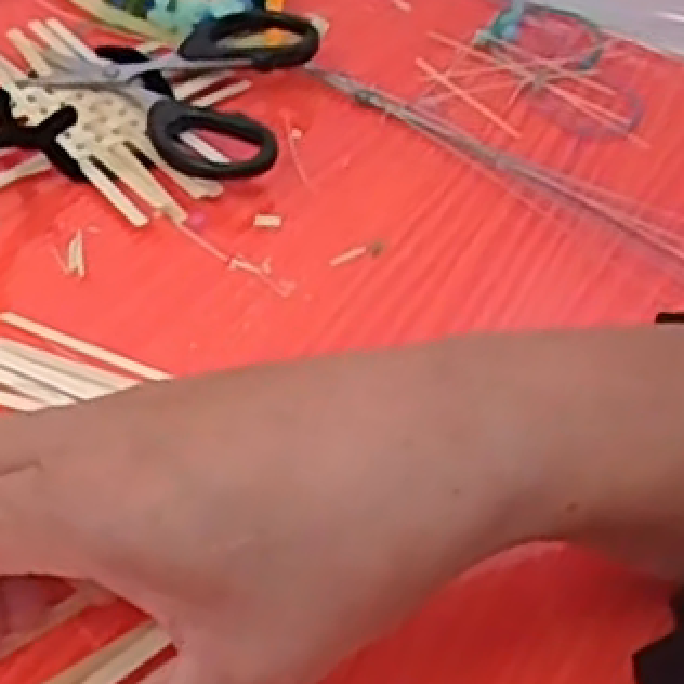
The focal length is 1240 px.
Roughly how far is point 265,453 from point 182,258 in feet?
0.55

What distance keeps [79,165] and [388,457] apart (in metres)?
0.22

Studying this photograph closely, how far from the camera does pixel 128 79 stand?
45.7 cm

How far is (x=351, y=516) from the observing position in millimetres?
251

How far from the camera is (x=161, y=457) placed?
0.849 feet

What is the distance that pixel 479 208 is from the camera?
0.45 meters

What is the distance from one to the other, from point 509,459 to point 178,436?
69 millimetres

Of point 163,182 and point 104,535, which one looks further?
point 163,182

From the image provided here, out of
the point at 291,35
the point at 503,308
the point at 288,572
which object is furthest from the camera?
the point at 291,35

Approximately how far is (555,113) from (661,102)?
0.144 feet

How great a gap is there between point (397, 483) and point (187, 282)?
17.0 centimetres

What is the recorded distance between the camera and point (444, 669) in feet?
1.05

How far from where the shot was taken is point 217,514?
0.25 m

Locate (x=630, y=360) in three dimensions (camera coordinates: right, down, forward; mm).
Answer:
(64, 4, 285)

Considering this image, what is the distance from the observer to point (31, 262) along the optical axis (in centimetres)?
40.4

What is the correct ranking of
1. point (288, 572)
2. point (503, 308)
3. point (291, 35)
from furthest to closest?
point (291, 35) → point (503, 308) → point (288, 572)

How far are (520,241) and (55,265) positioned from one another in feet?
0.53

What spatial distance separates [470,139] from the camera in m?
0.46

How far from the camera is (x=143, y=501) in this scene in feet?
0.84

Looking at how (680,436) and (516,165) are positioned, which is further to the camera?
(516,165)

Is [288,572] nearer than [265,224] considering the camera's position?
Yes

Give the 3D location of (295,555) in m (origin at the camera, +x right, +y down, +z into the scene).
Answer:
(-0.010, 0.043, 0.251)

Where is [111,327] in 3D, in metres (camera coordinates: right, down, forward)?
(-0.072, -0.004, 0.385)
